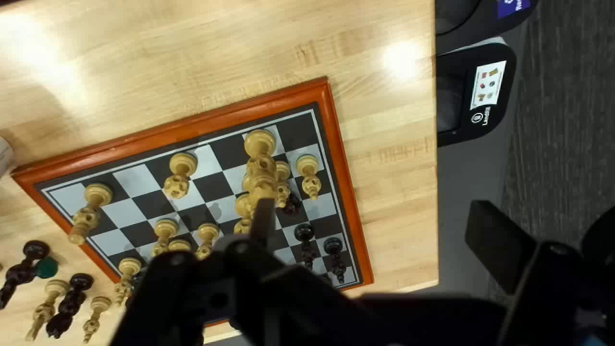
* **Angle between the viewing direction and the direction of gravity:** 37°
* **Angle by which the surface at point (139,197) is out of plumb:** 87°
